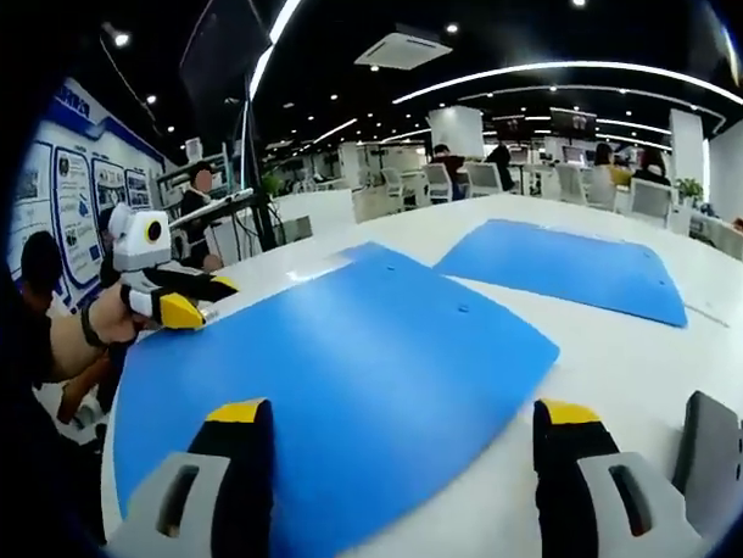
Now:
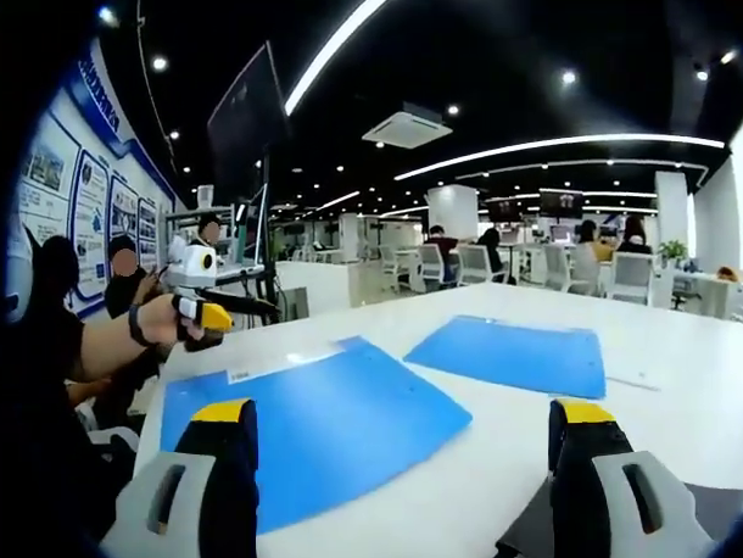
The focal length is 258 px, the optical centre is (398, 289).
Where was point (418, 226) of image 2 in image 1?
[421, 149]
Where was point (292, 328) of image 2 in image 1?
[294, 248]
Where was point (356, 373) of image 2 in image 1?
[374, 289]
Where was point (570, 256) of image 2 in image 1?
[585, 178]
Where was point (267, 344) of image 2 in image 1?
[264, 270]
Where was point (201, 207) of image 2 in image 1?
[192, 161]
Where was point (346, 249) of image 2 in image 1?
[348, 177]
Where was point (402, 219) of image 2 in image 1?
[404, 144]
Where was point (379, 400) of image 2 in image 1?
[415, 327]
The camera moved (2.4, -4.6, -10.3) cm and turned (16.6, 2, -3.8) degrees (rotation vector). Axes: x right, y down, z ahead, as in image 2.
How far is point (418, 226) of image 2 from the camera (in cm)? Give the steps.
In image 1: (421, 149)
Lens distortion: too large to triangulate
Depth ≈ 587.0 cm
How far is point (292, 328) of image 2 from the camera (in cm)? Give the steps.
In image 1: (294, 248)
Lens distortion: too large to triangulate
Depth ≈ 58.4 cm
